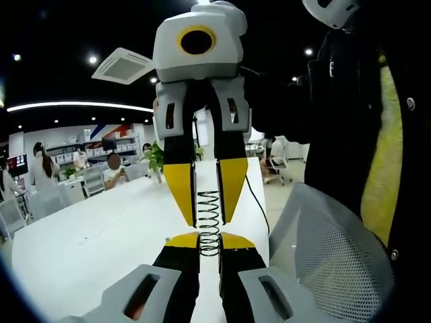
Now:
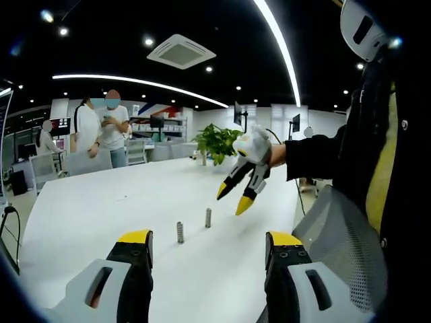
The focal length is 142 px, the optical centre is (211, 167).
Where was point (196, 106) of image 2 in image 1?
[146, 120]
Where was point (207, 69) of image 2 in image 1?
[151, 80]
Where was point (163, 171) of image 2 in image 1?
[120, 198]
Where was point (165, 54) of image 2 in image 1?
[109, 70]
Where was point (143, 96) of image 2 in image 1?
[93, 118]
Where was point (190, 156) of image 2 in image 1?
[146, 175]
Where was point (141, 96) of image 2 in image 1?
[91, 119]
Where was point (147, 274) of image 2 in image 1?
on the gripper
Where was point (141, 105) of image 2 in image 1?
[92, 128]
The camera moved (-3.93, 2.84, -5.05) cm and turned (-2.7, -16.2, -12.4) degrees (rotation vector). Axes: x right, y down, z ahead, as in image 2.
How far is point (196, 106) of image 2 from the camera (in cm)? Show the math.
Same point in image 1: (146, 120)
Lens distortion: too large to triangulate
Depth ~ 650.1 cm
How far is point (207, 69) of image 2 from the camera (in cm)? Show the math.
Same point in image 1: (151, 80)
Lens distortion: too large to triangulate
Depth ~ 320.4 cm
